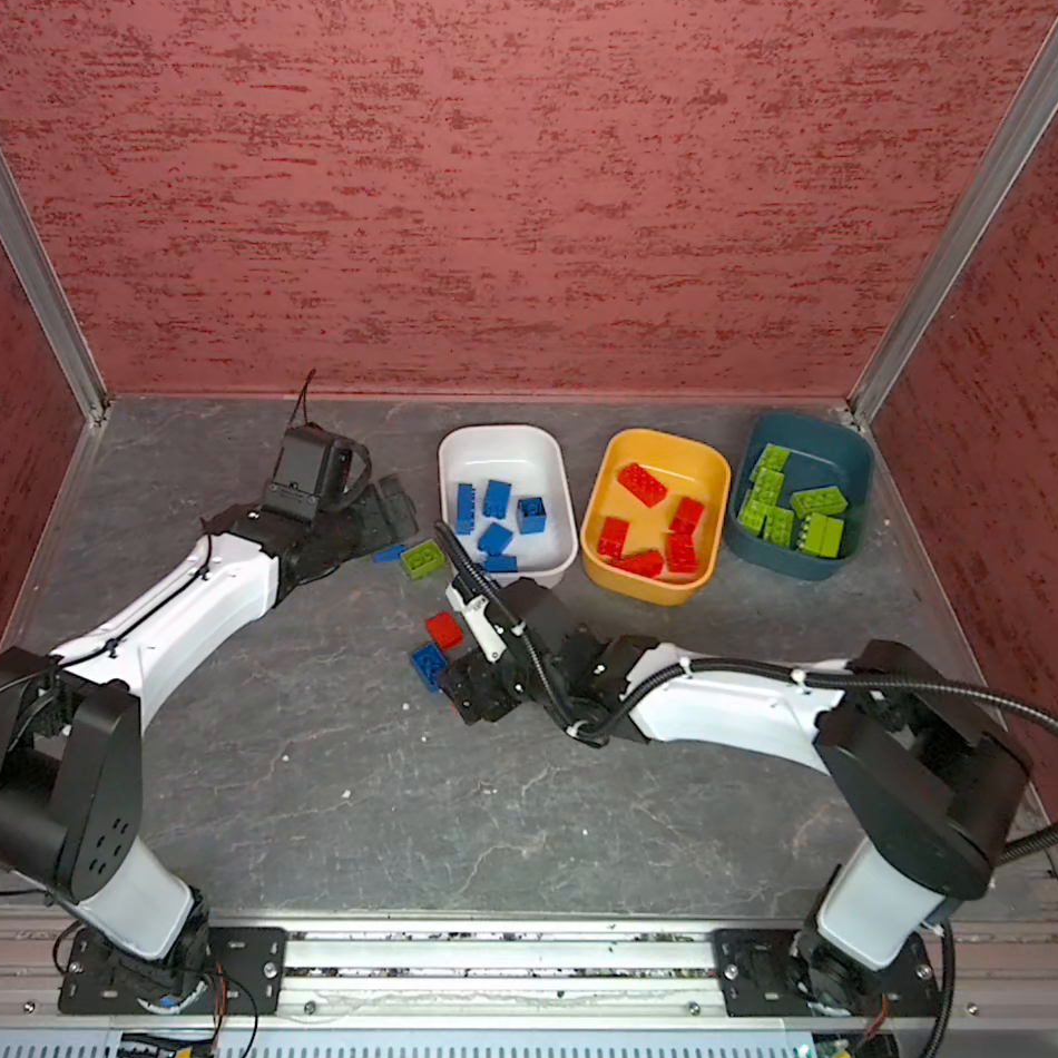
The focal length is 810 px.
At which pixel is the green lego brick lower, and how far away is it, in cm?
(766, 492), 108.1 cm
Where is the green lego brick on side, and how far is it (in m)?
(822, 536), 1.044 m
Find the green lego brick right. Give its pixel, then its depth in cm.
(771, 474), 111.3 cm
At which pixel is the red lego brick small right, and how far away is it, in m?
(636, 478), 1.121 m
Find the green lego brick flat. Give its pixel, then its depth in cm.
(821, 500), 109.8 cm
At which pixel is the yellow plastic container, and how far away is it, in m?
(655, 515), 1.097 m
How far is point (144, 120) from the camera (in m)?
0.93
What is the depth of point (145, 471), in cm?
115.5
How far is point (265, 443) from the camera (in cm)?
118.6
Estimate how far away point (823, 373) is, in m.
1.24
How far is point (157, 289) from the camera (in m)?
1.12
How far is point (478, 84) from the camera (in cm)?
88.8
